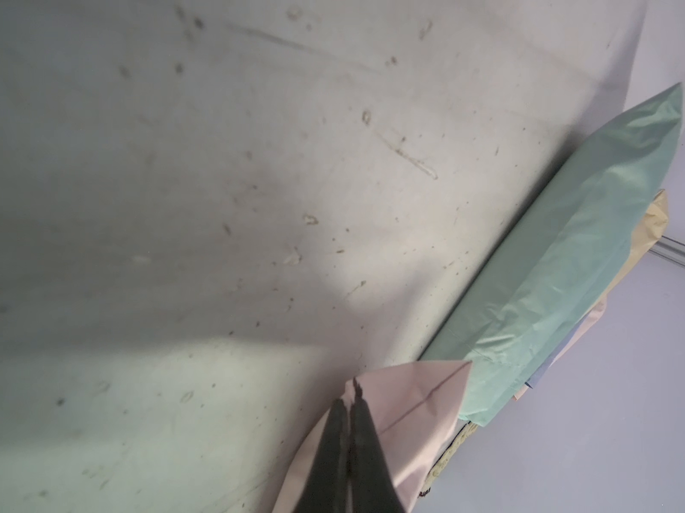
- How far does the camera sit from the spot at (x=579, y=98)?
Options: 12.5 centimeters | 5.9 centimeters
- 12.5 centimeters
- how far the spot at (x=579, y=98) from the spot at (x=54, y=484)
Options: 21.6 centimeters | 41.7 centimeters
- 21.6 centimeters
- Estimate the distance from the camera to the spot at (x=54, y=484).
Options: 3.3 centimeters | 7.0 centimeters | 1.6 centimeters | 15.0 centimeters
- 7.0 centimeters
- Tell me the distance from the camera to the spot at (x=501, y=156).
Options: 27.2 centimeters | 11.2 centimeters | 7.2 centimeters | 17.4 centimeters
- 11.2 centimeters
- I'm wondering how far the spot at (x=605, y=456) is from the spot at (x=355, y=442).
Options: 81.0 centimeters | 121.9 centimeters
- 81.0 centimeters
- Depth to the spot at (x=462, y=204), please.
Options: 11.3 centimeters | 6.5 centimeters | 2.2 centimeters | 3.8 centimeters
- 11.3 centimeters
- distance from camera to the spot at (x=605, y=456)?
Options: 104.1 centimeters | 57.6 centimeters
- 57.6 centimeters
